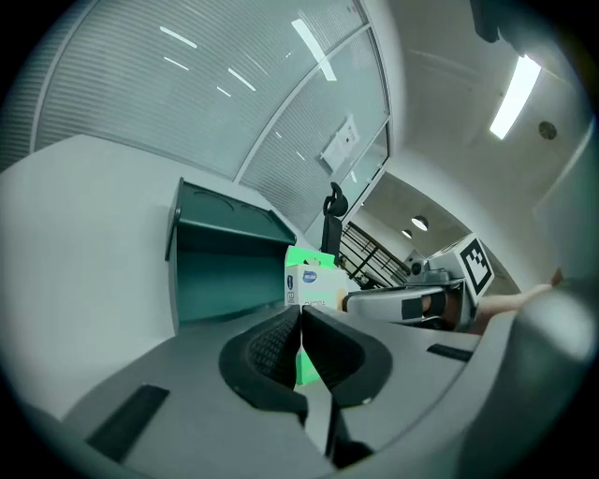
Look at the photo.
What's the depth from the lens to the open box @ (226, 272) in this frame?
0.21 meters

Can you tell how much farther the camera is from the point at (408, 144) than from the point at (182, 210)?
1.93 meters

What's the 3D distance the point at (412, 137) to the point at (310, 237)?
2.94 meters

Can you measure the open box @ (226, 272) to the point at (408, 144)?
3.52 meters

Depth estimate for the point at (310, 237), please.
2.00 meters

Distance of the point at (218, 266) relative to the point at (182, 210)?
0.10 meters

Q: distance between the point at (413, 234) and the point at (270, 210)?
4.65 meters

